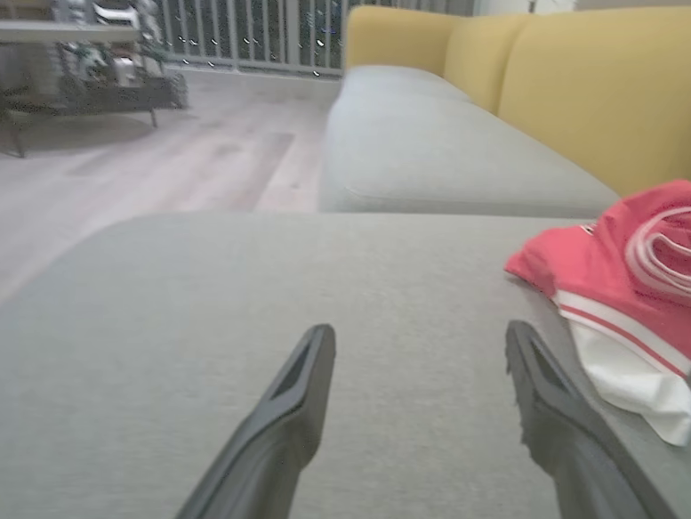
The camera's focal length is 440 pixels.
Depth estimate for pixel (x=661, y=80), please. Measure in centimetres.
~74.0 cm
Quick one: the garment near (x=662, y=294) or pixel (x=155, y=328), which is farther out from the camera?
pixel (x=155, y=328)
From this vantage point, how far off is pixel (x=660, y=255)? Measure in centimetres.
~24.9 cm
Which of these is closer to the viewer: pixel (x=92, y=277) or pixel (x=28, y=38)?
pixel (x=92, y=277)
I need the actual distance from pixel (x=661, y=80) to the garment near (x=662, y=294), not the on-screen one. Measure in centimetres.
~72.6 cm
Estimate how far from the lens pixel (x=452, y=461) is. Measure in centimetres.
~21.7 cm
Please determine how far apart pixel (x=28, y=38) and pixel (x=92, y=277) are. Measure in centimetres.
~197.1 cm
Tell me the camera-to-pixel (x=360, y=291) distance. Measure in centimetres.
~35.3 cm
